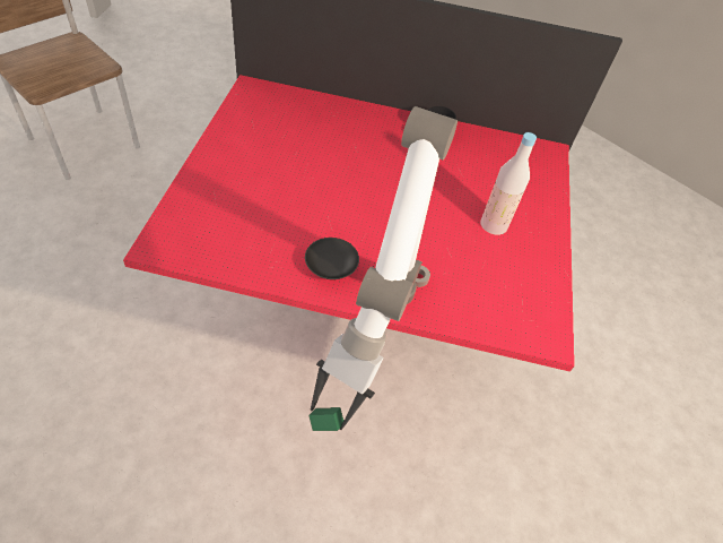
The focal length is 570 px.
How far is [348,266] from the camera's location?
1426mm

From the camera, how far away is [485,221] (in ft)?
5.068

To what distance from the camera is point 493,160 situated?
5.737 ft

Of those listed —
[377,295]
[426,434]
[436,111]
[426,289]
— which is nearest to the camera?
[377,295]

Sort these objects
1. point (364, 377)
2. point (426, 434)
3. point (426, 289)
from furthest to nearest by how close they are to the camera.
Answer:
point (426, 434), point (426, 289), point (364, 377)

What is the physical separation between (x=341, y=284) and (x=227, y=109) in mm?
750

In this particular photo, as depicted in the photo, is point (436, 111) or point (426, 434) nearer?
point (436, 111)

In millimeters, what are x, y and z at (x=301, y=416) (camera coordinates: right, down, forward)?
(-229, 549, 2166)

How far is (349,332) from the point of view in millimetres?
939

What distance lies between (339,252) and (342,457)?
0.962 meters

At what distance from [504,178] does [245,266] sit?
67.3 cm

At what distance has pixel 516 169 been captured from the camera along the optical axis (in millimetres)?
1392

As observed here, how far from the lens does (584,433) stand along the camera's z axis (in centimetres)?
223.9

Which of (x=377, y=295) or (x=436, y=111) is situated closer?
(x=377, y=295)

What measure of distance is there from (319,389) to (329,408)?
50mm

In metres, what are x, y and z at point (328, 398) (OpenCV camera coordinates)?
(-0.129, 0.493, 2.223)

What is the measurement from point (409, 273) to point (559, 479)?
1.283 metres

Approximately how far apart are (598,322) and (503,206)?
1.372m

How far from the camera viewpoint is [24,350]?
2222mm

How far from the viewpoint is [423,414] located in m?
2.221

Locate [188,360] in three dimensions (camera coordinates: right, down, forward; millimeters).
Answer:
(-686, 351, 2265)

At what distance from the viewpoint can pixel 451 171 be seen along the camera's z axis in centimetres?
169.7
